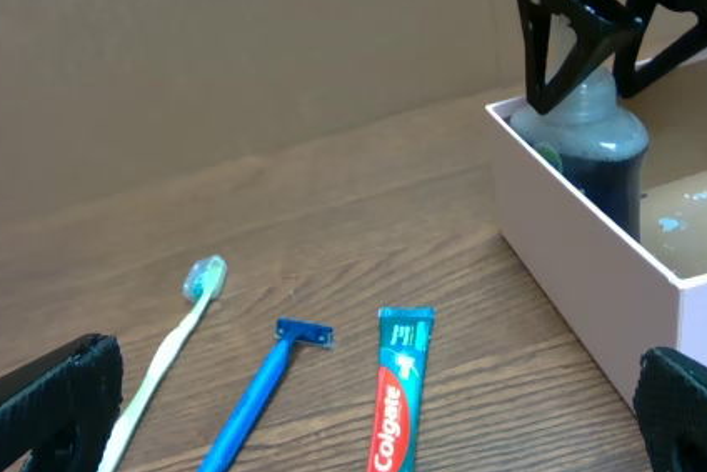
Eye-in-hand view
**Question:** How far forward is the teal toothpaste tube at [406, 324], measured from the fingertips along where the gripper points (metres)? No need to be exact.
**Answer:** 0.19 metres more.

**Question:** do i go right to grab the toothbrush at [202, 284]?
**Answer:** No.

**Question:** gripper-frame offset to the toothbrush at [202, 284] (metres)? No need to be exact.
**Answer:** The hand-frame displacement from the fingertips to the toothbrush at [202, 284] is 0.13 metres to the left, 0.18 metres down and 0.26 metres forward.

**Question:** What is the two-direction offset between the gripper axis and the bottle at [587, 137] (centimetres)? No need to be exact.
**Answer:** To line the gripper up with the bottle at [587, 137] in its own frame, it should move 11 centimetres to the right and 3 centimetres down.

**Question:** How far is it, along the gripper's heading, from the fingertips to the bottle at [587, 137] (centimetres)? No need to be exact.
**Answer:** Estimated 19 centimetres.

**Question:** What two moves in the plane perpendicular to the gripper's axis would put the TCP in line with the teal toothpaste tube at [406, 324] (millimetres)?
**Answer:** The gripper should go 18 millimetres to the right and 155 millimetres down.

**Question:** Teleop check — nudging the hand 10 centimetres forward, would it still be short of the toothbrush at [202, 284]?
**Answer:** Yes.

